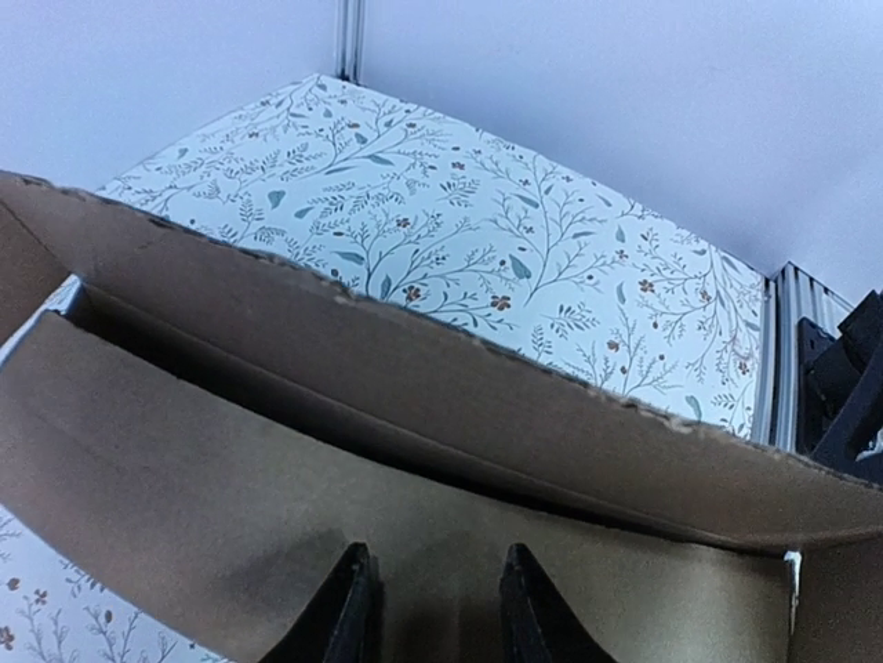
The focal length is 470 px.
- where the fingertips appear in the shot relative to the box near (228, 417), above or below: below
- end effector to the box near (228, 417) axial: 27 mm
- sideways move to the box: left 53 mm
